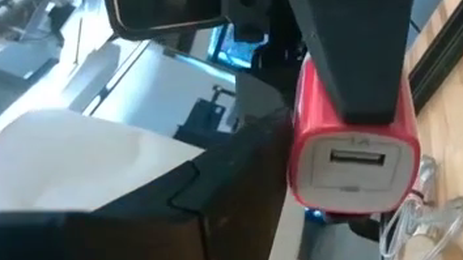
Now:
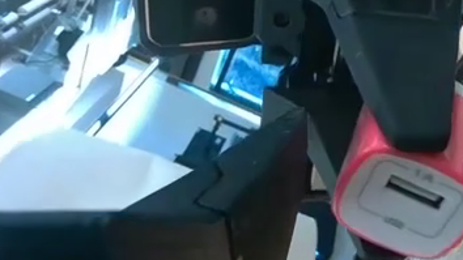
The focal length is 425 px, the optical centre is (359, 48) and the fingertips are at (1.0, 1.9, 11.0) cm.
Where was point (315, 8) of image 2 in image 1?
out of view
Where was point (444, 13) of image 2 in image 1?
out of view
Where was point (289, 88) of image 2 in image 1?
[262, 68]
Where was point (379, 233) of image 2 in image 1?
[337, 201]
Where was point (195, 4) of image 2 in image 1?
out of view
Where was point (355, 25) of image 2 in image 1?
[309, 5]
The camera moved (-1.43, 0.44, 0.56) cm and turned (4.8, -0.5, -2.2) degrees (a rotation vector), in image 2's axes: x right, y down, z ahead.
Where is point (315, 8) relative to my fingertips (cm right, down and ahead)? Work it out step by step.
Same point in image 1: out of view, so can't triangulate
Depth by eye: about 16.5 cm
Right of the camera = (x - centre x) * depth / focal length = (315 - 359) * 16.5 / 425 = -1.7 cm
Down from the camera = (y - centre y) * depth / focal length = (8 - 48) * 16.5 / 425 = -1.6 cm
Offset = (right, down, depth) - fingertips = (-1.7, -1.6, 16.5) - (1.0, 1.9, 11.0) = (-2.7, -3.5, 5.5) cm
Between the fingers? no
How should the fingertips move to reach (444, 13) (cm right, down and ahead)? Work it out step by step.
Same point in image 1: out of view, so can't triangulate
Depth by eye: about 10.9 cm
Right of the camera = (x - centre x) * depth / focal length = (444 - 359) * 10.9 / 425 = 2.2 cm
Down from the camera = (y - centre y) * depth / focal length = (13 - 48) * 10.9 / 425 = -0.9 cm
Offset = (right, down, depth) - fingertips = (2.2, -0.9, 10.9) - (1.0, 1.9, 11.0) = (1.2, -2.8, -0.1) cm
Between the fingers? no
